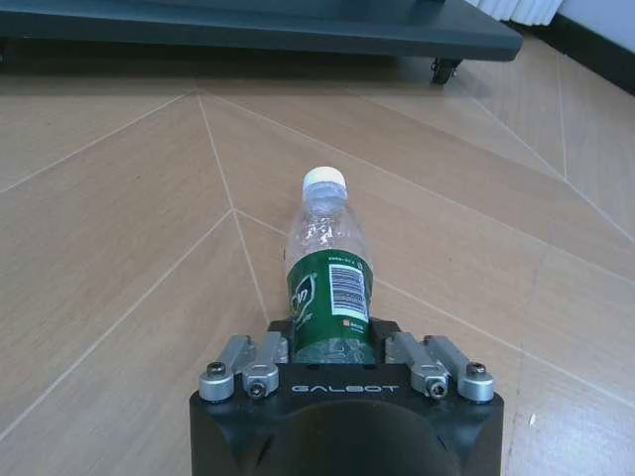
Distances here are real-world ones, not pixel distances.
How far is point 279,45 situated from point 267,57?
0.130 metres

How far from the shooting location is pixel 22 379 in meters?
0.196

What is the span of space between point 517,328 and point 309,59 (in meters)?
0.438

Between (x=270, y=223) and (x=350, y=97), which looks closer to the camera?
(x=270, y=223)

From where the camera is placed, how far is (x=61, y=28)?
325 millimetres

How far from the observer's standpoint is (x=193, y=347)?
0.737 ft

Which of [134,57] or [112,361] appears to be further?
[134,57]

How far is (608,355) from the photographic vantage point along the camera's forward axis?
277 millimetres

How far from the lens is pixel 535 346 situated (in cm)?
26.8

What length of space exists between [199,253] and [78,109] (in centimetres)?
21.3

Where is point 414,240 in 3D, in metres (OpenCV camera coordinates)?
(0.085, -0.001, 0.323)

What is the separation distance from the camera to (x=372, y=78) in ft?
1.746

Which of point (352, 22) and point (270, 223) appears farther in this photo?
point (352, 22)

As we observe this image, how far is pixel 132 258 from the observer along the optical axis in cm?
25.9

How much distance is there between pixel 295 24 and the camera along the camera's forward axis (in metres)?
0.396

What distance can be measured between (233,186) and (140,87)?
183 millimetres

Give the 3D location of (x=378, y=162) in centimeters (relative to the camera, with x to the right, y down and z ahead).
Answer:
(6.8, -8.1, 39.6)
